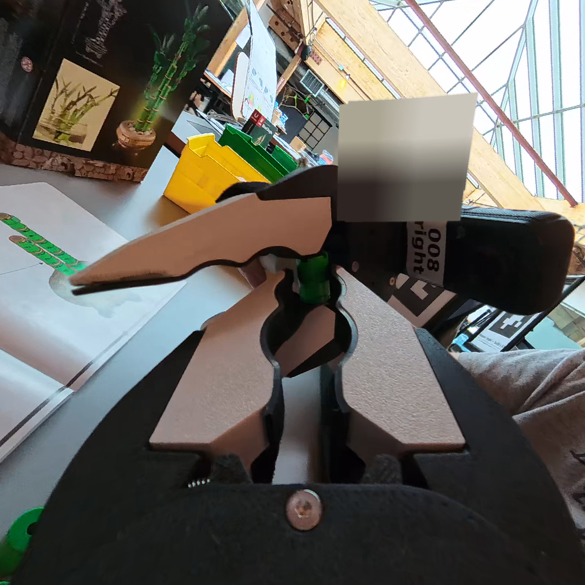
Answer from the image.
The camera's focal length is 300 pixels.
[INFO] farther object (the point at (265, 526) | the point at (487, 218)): point at (487, 218)
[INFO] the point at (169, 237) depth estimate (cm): 10.1
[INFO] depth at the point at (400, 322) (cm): 9.5
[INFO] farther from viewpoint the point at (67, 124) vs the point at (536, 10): point at (536, 10)
